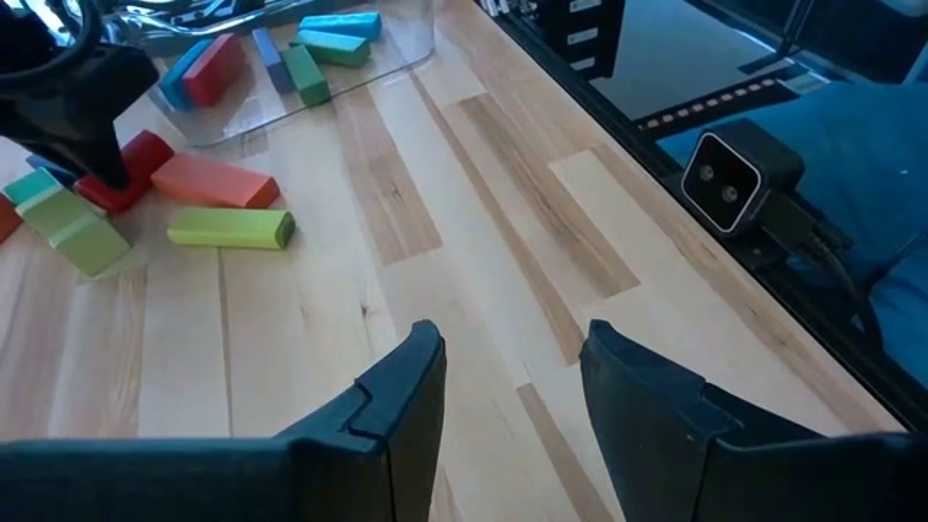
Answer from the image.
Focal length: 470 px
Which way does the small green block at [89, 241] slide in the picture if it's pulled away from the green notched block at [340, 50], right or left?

left

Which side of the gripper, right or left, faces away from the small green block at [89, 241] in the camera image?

right

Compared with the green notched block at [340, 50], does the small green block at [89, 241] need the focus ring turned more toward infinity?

no

